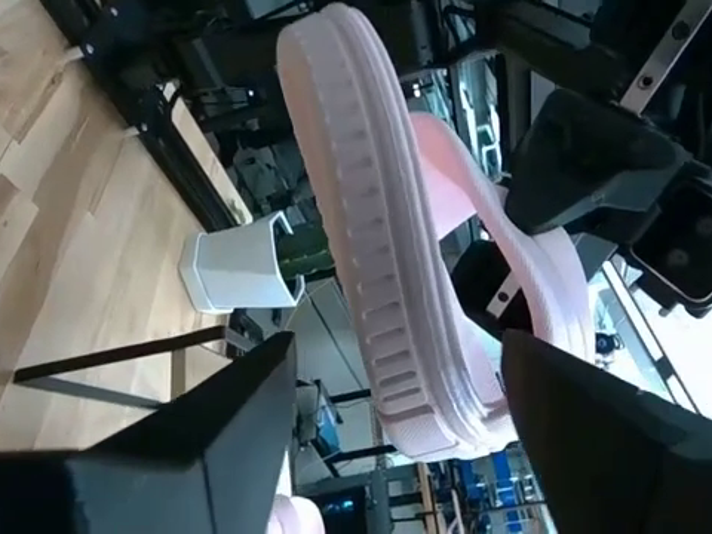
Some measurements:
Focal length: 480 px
1. Camera distance of the pink slide located at (x=402, y=186)? Measure in m.
0.109m
2. Does the ray from the fingers go within 0.05m of the pink slide located at (x=402, y=186)? (yes/no)
yes
